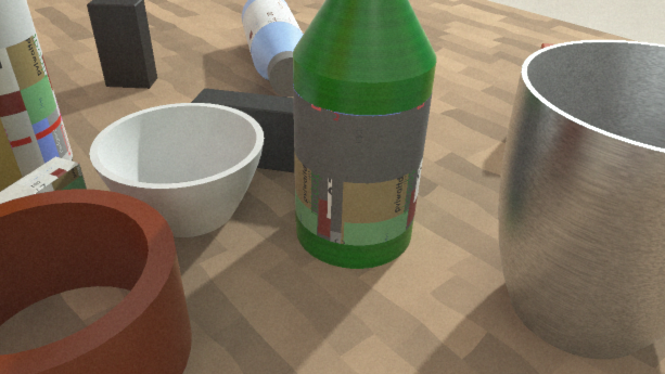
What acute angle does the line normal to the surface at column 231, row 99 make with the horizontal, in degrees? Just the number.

90

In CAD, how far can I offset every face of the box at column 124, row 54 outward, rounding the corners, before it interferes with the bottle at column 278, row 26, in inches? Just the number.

3

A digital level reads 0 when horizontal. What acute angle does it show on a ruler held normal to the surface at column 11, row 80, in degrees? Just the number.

0

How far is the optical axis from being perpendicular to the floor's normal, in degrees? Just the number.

35

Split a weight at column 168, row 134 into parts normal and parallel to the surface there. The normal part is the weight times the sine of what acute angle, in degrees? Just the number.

21

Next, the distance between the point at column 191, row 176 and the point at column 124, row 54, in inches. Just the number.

6

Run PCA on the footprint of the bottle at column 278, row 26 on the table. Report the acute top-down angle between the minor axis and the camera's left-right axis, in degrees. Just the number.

14

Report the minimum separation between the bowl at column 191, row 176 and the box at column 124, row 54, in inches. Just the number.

5

